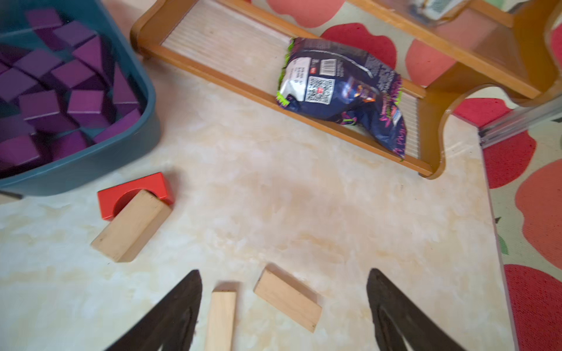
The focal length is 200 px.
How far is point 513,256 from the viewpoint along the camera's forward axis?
0.380m

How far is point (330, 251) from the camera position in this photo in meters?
0.260

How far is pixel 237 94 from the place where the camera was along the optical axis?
1.023 ft

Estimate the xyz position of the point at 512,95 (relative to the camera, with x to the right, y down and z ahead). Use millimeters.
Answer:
(283, -84, 240)

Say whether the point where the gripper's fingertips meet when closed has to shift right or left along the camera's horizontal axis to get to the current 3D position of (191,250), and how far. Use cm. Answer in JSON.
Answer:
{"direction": "left", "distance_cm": 10.1}

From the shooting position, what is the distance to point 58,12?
250 mm

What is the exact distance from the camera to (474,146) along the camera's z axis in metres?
0.423

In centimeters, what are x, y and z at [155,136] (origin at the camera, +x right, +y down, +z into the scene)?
(-14.9, -3.6, 23.0)

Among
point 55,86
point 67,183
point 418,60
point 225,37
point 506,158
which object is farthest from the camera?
point 506,158

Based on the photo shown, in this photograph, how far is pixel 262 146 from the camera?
29.0cm

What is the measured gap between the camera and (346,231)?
27.6cm

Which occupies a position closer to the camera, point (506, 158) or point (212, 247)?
point (212, 247)

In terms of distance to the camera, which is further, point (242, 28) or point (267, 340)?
point (242, 28)

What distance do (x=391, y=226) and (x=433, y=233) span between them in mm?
79

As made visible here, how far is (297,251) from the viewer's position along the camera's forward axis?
0.249 meters

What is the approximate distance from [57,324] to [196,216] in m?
0.136

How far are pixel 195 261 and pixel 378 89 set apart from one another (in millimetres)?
316

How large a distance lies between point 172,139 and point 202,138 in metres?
0.036

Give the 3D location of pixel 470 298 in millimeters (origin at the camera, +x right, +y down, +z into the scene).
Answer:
(276, 177, 288)

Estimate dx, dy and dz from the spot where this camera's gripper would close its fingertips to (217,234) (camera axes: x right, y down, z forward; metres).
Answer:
(-0.077, 0.020, 0.136)

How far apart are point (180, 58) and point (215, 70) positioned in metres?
0.054

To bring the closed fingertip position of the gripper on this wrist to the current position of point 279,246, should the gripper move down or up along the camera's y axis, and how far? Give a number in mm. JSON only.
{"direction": "down", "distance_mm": 39}

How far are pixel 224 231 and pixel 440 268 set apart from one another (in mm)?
319

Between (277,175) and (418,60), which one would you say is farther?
(418,60)

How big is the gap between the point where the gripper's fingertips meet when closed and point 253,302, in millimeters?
152

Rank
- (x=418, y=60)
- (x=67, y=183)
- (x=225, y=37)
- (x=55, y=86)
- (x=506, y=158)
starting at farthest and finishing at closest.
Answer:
(x=506, y=158) > (x=418, y=60) > (x=225, y=37) > (x=55, y=86) > (x=67, y=183)

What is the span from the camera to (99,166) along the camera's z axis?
0.197 m
